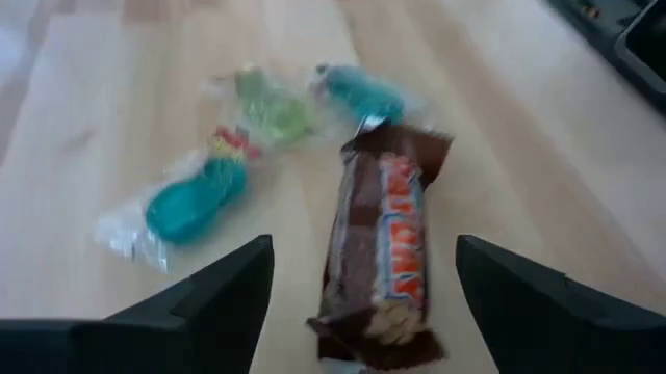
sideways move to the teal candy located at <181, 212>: 6.9 centimeters left
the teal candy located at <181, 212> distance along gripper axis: 2.2 centimeters
